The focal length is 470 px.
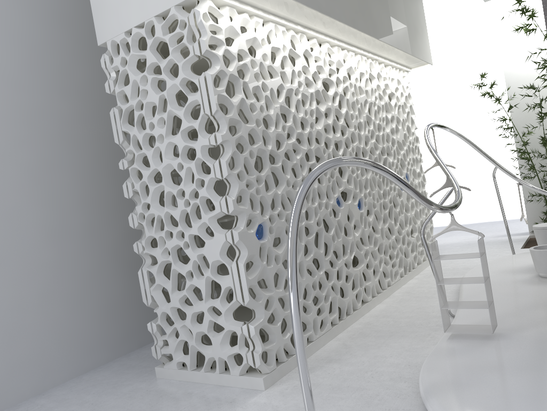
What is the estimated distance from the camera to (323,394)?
3459 mm

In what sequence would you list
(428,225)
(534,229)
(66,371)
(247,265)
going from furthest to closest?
1. (428,225)
2. (534,229)
3. (66,371)
4. (247,265)

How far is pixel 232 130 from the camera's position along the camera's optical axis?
3.95 meters

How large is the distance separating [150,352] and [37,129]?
8.71 feet

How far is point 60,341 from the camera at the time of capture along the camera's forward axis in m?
4.75

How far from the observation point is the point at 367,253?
563 centimetres

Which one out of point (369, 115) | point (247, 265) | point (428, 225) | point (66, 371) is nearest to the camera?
point (247, 265)

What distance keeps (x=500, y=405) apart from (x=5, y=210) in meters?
4.35

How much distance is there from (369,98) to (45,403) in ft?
16.5

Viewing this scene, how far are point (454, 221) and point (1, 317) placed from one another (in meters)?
4.05

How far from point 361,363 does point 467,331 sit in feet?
2.88

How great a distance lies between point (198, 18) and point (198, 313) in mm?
2409

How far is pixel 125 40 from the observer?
418 centimetres

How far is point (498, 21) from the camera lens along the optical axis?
8449 mm

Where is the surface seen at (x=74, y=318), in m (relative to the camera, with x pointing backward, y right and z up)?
(-4.90, -2.06, -1.17)

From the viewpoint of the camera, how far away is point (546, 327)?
3625 mm

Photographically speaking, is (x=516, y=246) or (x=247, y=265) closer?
(x=247, y=265)

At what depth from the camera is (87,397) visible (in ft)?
13.8

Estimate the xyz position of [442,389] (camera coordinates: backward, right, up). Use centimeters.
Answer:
(-290, 103, -113)

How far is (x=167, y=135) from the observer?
13.1ft

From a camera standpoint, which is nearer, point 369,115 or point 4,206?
point 4,206

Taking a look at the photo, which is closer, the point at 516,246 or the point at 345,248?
the point at 345,248

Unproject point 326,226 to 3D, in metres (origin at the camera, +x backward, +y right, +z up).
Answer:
(-5.10, 0.57, -0.22)
